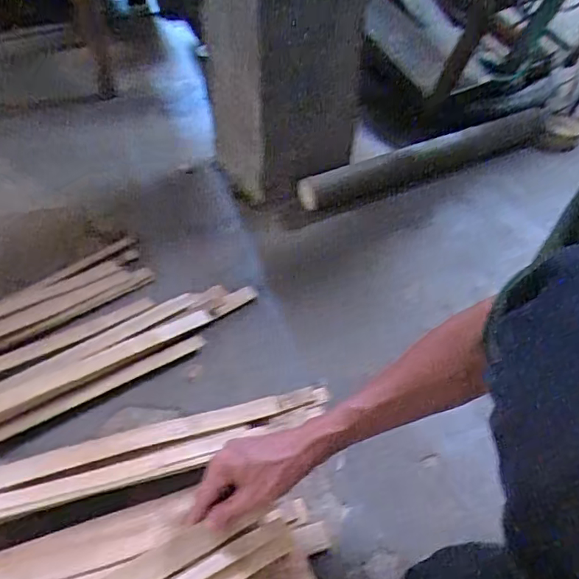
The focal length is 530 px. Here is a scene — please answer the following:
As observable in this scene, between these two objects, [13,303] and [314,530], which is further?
[13,303]

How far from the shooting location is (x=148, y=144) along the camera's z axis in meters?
1.125

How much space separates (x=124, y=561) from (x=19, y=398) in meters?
0.235

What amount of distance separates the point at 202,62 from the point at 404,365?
94.2 centimetres

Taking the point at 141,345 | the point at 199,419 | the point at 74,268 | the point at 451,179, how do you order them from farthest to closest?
1. the point at 451,179
2. the point at 74,268
3. the point at 141,345
4. the point at 199,419

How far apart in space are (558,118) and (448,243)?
501 millimetres

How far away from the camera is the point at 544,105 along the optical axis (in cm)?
114.2

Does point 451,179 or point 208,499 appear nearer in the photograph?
point 208,499

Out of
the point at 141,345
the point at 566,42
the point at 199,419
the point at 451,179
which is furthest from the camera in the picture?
the point at 566,42

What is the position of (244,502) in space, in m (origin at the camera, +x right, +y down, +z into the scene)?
(-0.041, 0.195, 0.489)

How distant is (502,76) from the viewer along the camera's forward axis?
1.102m

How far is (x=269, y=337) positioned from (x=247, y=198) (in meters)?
0.299

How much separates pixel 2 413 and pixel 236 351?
11.30 inches

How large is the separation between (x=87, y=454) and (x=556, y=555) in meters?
0.479

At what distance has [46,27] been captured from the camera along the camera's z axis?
1077mm

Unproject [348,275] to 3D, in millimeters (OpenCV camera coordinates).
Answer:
(93, -23, 840)

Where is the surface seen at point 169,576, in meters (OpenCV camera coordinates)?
(-0.113, 0.270, 0.503)

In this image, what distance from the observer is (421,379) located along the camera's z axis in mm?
484

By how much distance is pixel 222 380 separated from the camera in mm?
699

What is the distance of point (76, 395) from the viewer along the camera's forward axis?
2.134 feet

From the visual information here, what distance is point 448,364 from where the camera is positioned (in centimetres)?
48.1

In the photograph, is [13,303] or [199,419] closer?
[199,419]

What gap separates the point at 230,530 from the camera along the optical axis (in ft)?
1.724
